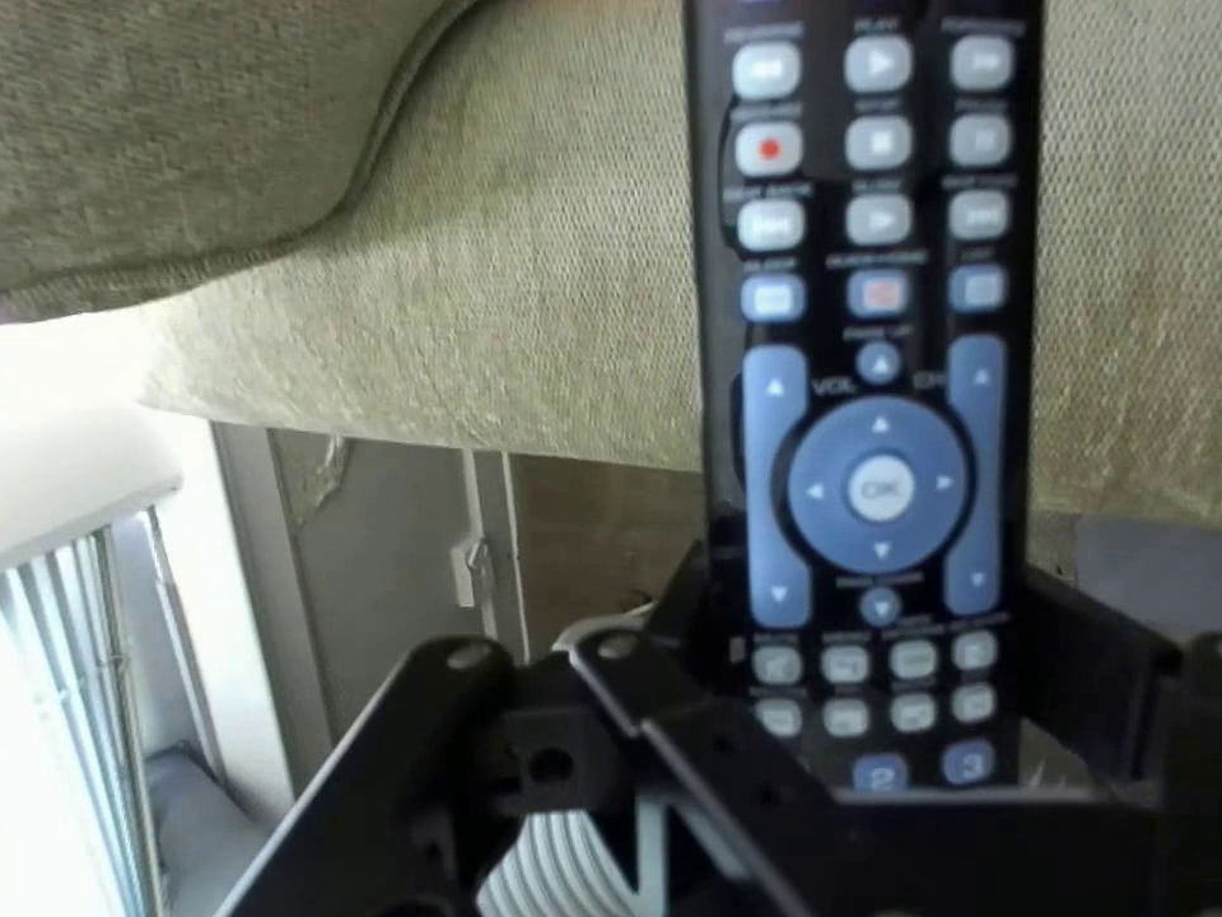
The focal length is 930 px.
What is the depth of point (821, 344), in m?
0.131
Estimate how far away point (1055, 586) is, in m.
0.140
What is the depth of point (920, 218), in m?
0.127
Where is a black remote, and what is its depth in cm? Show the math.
Location: (859, 97)
Edges: (705, 395), (1029, 395)
Size in pixels = 1029 − 705 = 324 px
Real size ≈ 4.7 cm
Depth = focal length × real size / size in pixels = 930 × 4.7 / 324 = 13.5 cm
